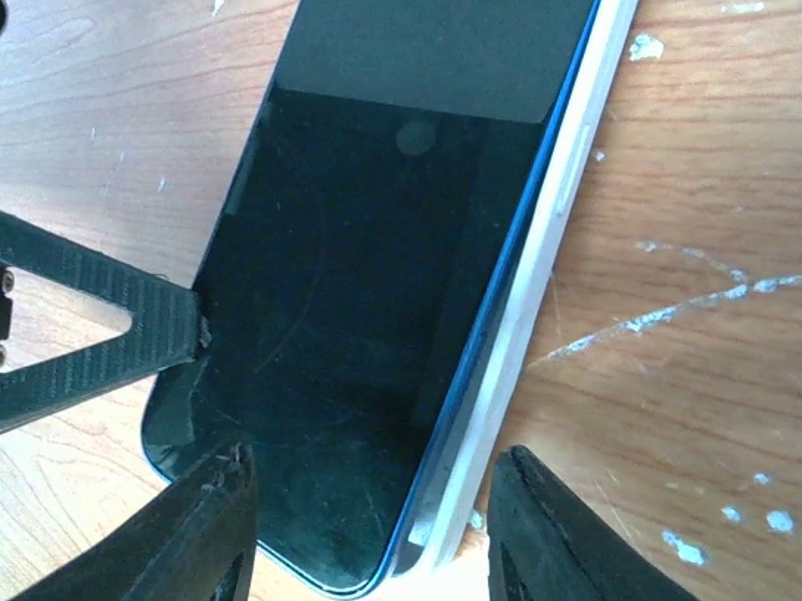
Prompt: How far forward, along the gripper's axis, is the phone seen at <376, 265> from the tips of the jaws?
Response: 3.9 cm.

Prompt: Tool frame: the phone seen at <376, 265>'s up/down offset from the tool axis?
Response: 1.7 cm up.

